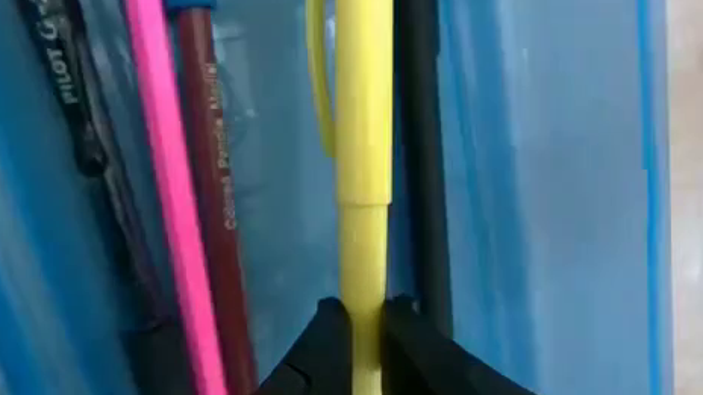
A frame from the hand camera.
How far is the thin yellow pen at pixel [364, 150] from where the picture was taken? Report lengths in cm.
8.9 cm.
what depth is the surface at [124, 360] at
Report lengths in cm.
9.6 cm.
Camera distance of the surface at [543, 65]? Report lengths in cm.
15.2 cm.
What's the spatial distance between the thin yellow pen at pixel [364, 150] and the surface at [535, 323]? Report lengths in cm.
10.6 cm.
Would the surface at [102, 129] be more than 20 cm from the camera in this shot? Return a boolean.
False
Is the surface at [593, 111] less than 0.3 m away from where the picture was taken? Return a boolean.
True
